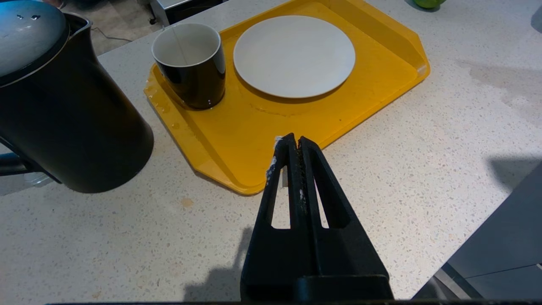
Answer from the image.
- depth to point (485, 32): 0.518 m
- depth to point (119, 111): 0.311 m
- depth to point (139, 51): 0.500 m
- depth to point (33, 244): 0.323 m
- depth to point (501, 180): 0.360 m
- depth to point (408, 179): 0.361 m
